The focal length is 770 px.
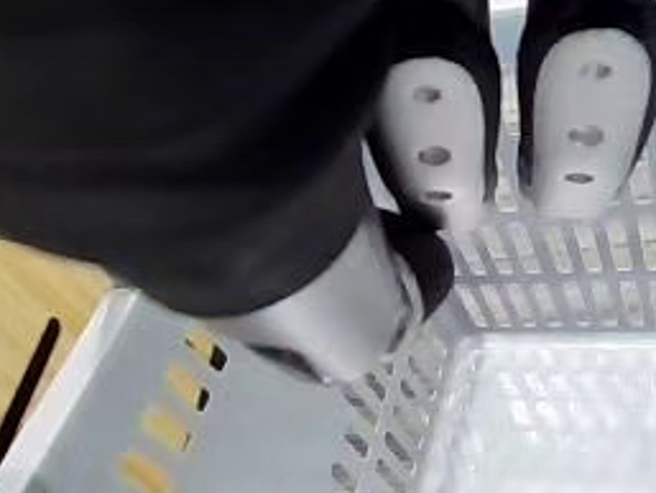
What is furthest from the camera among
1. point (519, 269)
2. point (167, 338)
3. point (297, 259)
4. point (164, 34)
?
point (519, 269)

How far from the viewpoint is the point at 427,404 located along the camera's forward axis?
380 millimetres

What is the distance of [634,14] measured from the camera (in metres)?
0.075

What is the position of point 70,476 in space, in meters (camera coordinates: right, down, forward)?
(-0.066, 0.060, 0.212)

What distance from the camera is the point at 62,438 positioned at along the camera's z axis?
21.2 centimetres

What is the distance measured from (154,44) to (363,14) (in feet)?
0.060

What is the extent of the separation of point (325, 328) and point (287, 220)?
25 millimetres

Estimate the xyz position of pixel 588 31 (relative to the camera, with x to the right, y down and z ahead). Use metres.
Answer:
(0.026, -0.022, 0.075)

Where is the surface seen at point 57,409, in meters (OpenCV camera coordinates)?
(-0.070, 0.043, 0.216)

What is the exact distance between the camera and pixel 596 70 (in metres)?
0.081

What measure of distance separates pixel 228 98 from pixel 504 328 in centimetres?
34.7

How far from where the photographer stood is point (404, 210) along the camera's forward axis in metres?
0.110

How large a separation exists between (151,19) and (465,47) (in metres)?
0.037

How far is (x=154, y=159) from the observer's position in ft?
0.209

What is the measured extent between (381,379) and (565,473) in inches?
3.71

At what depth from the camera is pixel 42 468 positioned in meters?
0.205

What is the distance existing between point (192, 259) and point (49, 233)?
0.041ft

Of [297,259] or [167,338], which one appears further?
[167,338]

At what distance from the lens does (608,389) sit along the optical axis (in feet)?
1.159

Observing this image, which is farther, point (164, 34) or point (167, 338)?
point (167, 338)

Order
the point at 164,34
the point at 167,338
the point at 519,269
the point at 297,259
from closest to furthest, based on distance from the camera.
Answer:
the point at 164,34, the point at 297,259, the point at 167,338, the point at 519,269

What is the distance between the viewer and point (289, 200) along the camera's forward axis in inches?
2.78

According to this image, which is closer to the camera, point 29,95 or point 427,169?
point 29,95
